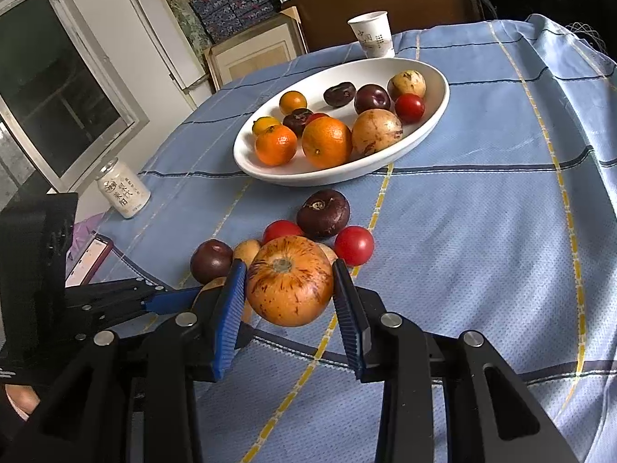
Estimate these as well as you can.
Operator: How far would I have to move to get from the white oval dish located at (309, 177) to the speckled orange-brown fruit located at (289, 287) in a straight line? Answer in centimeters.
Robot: 12.7 centimeters
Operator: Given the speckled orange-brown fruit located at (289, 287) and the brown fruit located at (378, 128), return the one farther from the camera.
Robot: The brown fruit
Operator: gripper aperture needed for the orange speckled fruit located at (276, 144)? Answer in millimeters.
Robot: 45 millimeters
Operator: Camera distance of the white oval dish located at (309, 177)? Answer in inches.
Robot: 8.7 inches
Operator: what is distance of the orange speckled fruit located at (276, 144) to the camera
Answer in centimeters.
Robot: 28.4 centimeters
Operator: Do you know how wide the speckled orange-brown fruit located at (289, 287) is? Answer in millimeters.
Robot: 36 millimeters
